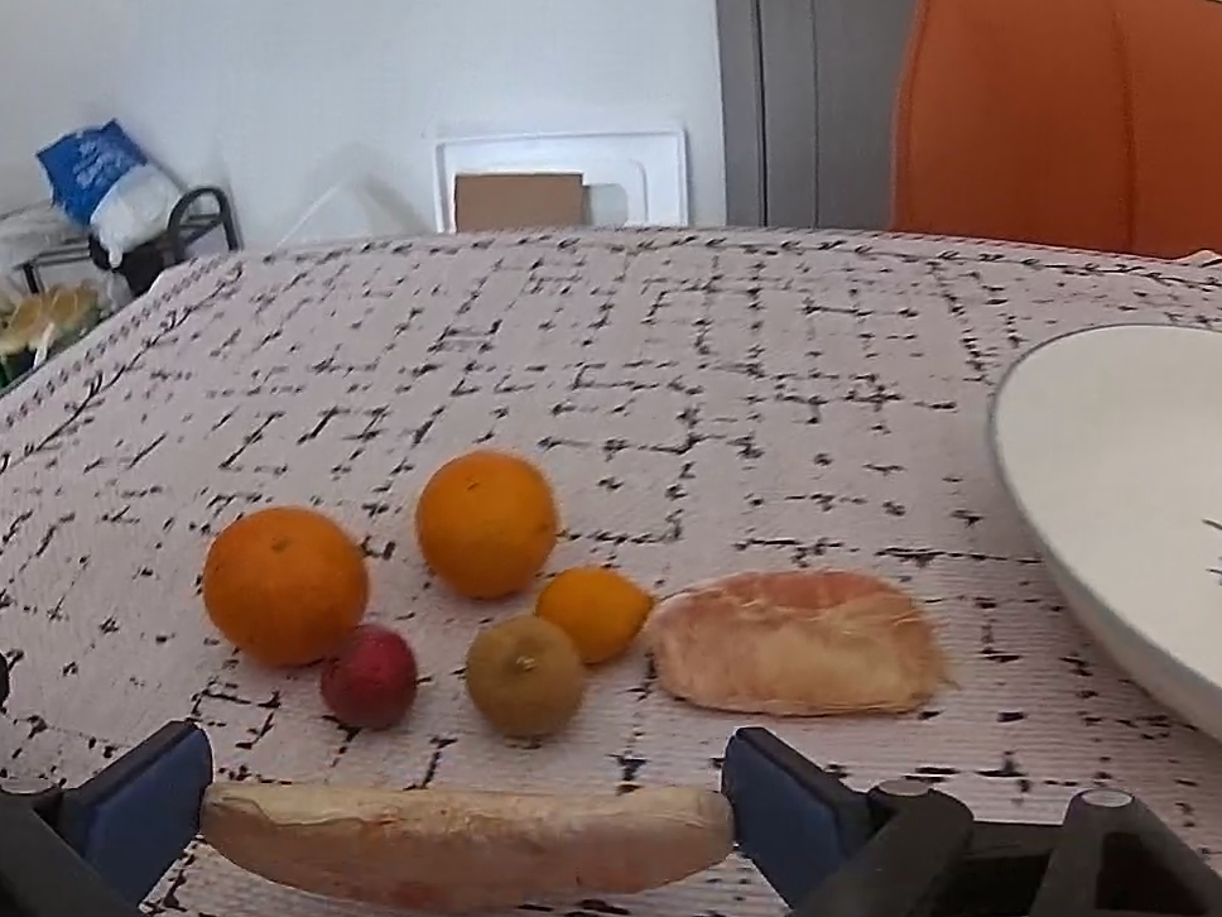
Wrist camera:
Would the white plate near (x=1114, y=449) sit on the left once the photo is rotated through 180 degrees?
yes
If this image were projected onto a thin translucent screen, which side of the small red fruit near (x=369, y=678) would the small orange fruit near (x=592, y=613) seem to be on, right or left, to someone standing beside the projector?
right
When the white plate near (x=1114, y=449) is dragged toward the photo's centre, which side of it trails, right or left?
right
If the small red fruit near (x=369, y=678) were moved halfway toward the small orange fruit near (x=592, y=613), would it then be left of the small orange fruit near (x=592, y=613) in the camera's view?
yes
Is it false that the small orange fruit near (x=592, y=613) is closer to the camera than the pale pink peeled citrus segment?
yes
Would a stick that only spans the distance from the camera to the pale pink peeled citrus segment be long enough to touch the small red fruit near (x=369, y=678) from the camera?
no
